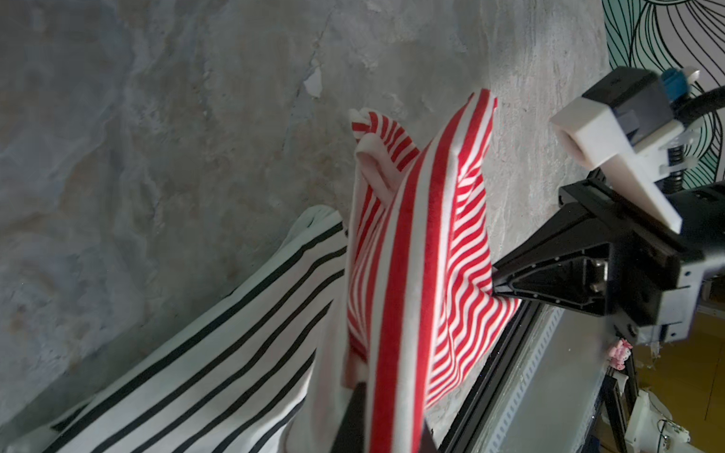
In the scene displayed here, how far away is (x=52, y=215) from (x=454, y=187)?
0.20 metres

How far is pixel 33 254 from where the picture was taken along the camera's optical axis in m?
0.17

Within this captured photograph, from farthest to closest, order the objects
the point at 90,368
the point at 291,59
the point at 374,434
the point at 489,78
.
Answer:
the point at 489,78
the point at 291,59
the point at 90,368
the point at 374,434

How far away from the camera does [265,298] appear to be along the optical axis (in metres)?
0.24

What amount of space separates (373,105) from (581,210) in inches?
6.98

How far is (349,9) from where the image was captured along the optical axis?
0.787 ft

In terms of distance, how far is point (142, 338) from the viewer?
20.0 centimetres

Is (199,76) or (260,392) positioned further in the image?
(260,392)

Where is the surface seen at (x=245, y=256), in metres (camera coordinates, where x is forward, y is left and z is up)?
(0.226, 0.081, -0.019)

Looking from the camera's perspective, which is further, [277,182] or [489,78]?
[489,78]

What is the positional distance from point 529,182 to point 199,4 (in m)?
0.41

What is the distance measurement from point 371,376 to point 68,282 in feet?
0.62

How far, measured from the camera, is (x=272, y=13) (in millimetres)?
211

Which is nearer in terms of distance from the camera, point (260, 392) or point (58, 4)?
point (58, 4)

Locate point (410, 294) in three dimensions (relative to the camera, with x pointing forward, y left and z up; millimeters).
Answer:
(74, -11, -15)

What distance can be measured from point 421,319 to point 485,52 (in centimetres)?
34.9

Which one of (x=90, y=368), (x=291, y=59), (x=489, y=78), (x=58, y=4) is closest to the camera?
(x=58, y=4)

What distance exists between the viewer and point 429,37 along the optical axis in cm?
28.8

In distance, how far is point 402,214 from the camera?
0.271 feet

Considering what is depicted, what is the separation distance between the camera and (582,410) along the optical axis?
659 mm

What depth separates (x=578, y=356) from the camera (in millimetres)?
604

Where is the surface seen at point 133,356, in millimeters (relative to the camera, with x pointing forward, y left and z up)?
(199, 135, -72)

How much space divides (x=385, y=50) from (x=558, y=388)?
2.016ft
